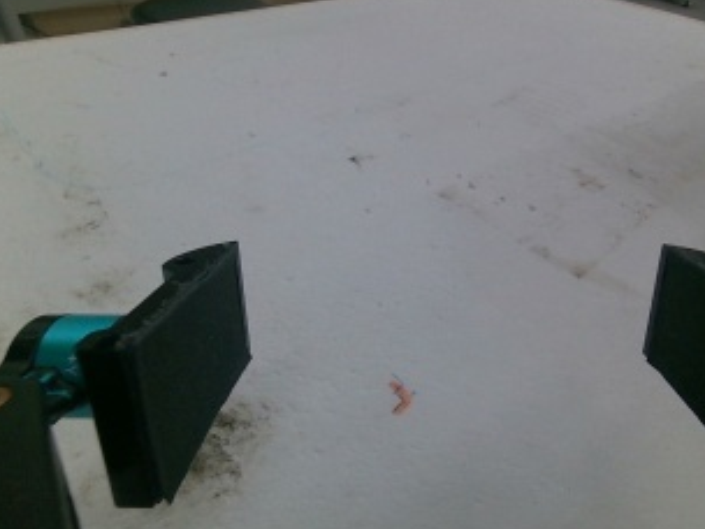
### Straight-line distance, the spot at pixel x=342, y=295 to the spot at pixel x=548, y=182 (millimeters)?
Approx. 129 millimetres

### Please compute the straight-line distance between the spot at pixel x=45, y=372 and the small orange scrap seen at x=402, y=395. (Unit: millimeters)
Approx. 95 millimetres

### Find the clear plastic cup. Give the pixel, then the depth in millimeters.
Not in view

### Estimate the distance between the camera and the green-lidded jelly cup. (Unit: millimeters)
Not visible

